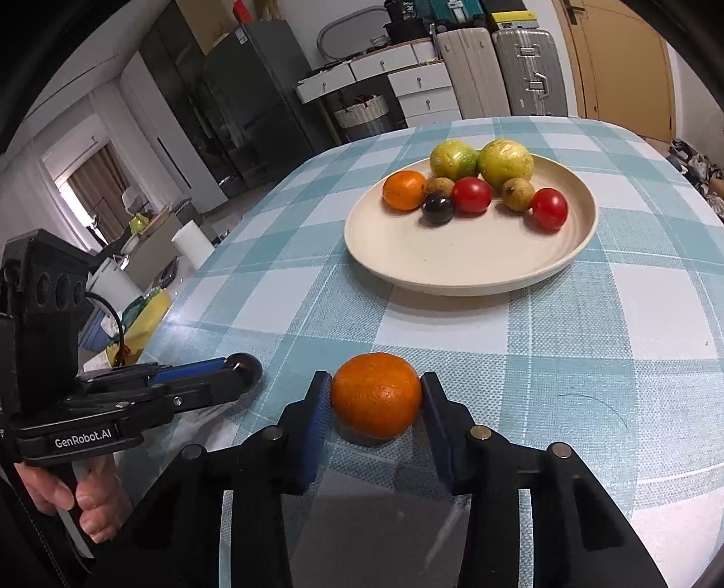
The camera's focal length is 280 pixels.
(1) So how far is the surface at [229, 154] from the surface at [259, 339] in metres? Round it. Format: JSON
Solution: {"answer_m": 2.69}
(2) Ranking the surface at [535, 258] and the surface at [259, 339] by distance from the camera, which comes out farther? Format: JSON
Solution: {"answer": "surface at [259, 339]"}
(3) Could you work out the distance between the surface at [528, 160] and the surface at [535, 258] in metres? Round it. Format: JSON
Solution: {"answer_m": 0.09}
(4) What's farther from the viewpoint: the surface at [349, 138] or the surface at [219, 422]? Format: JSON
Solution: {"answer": "surface at [349, 138]"}
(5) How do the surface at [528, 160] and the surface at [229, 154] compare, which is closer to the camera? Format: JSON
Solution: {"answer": "surface at [528, 160]"}
